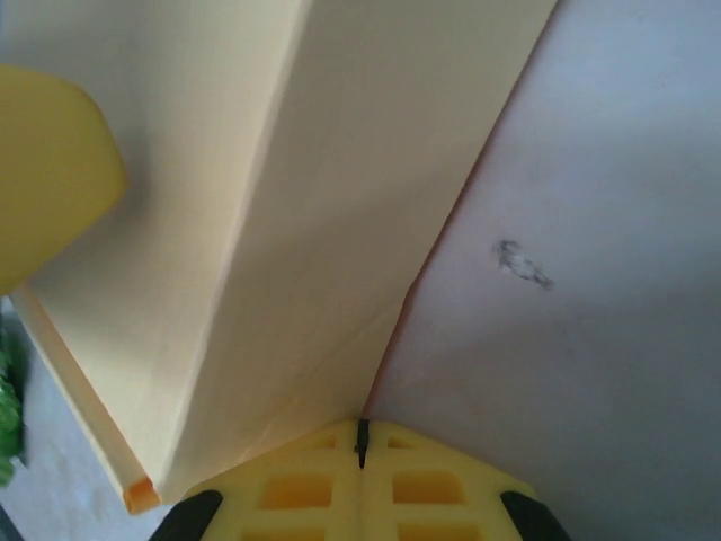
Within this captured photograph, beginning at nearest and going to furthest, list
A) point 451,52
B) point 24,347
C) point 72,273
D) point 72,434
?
1. point 451,52
2. point 72,273
3. point 72,434
4. point 24,347

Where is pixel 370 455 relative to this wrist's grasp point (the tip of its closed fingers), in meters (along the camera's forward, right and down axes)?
(-0.020, 0.001, -0.005)

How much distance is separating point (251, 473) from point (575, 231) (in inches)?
2.49

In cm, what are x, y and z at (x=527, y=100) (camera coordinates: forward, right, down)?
(7.3, 2.8, -2.9)

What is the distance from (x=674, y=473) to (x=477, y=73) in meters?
0.065

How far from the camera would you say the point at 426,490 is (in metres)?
0.071

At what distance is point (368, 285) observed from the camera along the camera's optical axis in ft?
0.251

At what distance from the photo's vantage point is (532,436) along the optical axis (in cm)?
7.5

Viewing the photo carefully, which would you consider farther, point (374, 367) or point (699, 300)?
point (374, 367)

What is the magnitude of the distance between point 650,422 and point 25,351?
0.256 meters

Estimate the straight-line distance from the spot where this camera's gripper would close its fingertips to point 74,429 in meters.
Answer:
0.156

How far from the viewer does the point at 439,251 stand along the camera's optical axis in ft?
0.275

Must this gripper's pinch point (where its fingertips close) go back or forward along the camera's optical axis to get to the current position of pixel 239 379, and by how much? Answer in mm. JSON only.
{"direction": "back", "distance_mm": 26}

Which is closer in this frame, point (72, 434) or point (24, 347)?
point (72, 434)

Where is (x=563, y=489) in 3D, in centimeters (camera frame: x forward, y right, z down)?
(7.3, 3.4, 3.5)

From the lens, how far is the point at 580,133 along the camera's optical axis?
6.9 centimetres

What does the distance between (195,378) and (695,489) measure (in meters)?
0.073

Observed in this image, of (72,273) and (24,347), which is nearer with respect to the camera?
(72,273)

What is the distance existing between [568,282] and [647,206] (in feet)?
0.051

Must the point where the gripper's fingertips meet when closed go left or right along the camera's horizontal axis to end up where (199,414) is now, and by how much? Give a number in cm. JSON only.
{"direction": "left", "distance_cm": 2.5}

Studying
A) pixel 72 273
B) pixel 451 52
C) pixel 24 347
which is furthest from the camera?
pixel 24 347

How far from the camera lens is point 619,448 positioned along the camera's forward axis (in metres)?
0.067

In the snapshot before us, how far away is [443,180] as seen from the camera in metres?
0.074

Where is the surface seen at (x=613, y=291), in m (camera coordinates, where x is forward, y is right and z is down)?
(0.067, 0.039, 0.002)

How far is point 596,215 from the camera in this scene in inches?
2.68

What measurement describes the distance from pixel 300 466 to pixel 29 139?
0.057 m

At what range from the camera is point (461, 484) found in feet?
0.219
